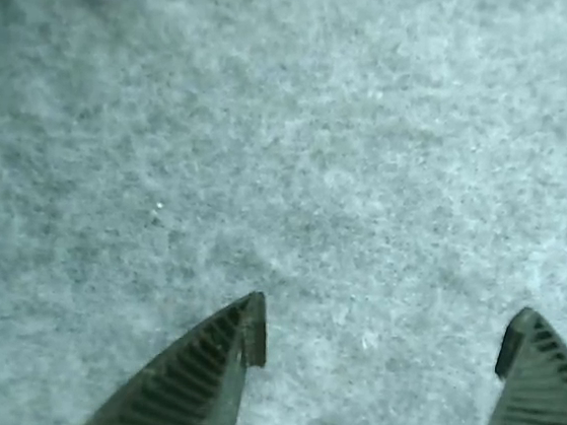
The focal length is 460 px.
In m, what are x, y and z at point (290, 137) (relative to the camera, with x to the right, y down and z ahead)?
(0.002, -0.021, 0.129)

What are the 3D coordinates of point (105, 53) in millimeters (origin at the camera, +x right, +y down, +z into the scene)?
(-48, -43, 127)

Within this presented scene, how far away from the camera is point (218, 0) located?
12.9 cm

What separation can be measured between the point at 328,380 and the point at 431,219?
5.5 cm

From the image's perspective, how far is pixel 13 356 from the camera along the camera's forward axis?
4.84 inches

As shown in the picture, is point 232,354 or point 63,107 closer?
point 232,354

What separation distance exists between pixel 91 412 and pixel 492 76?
0.15 metres

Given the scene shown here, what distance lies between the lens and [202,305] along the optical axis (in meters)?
0.13

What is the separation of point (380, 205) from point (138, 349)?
78 mm

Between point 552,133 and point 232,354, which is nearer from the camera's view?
point 232,354

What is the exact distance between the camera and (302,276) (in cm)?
12.8

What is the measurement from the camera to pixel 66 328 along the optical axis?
12.4 centimetres

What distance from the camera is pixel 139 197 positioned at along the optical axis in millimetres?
126

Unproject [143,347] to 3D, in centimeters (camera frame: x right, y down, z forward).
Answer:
(-3.8, 3.7, 12.5)

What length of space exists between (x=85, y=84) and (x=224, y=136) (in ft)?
0.13

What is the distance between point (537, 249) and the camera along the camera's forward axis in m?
0.13

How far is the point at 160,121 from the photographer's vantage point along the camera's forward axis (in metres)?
0.13

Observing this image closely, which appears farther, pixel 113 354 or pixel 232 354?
pixel 113 354

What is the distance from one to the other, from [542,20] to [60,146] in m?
0.14

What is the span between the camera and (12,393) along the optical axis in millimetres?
123
